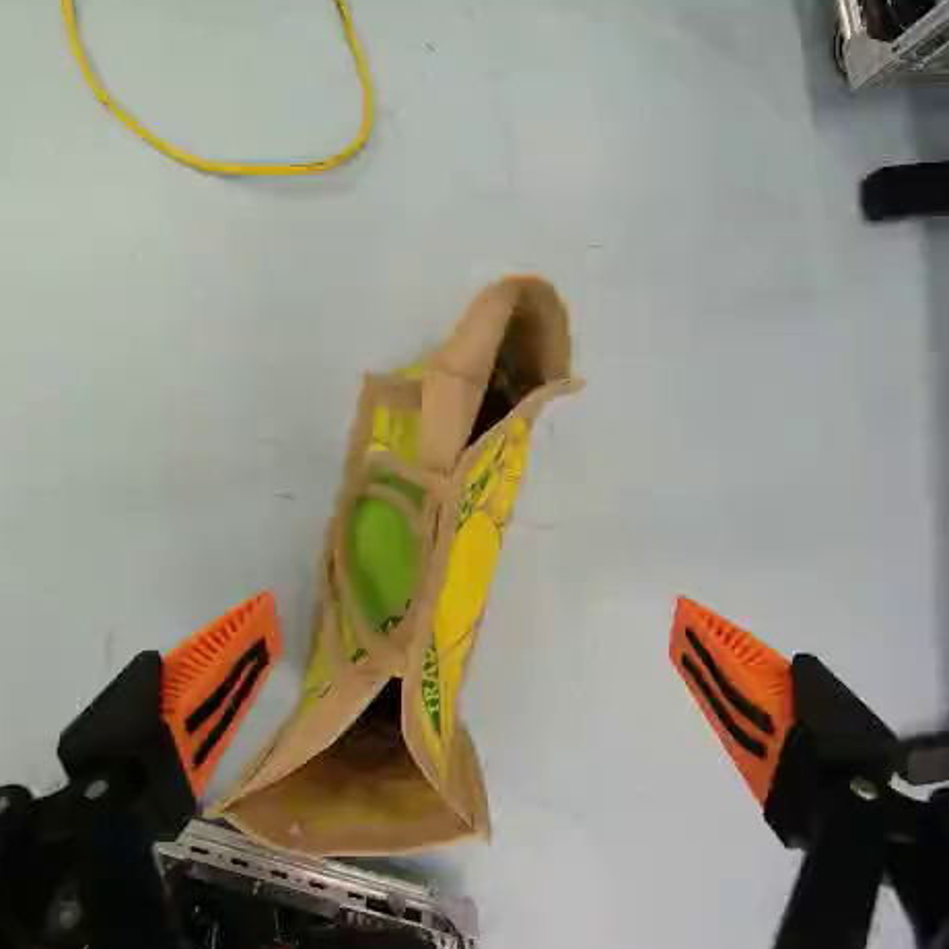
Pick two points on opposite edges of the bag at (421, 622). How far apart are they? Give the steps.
Physical size ~ 44.4 cm
Edge pixels: (340, 853), (541, 280)
Size in the image = sqrt((541 - 340)**2 + (853 - 280)**2) = 607 px
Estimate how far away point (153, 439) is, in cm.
61.3
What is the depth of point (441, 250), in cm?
63.0
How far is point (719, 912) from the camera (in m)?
0.793
